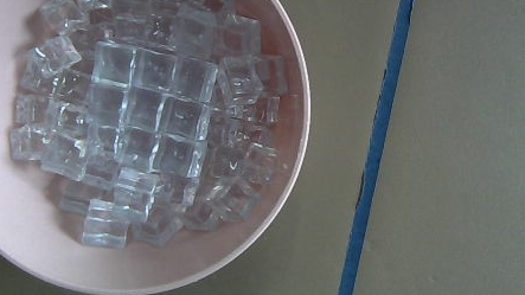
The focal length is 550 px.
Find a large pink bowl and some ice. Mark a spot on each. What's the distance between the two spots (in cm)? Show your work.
Large pink bowl: at (2, 193), depth ≈ 32.1 cm
Ice: at (106, 223), depth ≈ 33.4 cm
Difference in the image plane ≈ 5.9 cm
Depth difference = 33.4 − 32.1 = 1.3 cm
Straight-line distance = √(difference in the image plane² + depth difference²) = √(5.9² + 1.3²) = 6.0 cm
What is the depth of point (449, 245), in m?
0.38
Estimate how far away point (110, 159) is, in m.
0.33
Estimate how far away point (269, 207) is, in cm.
30.0
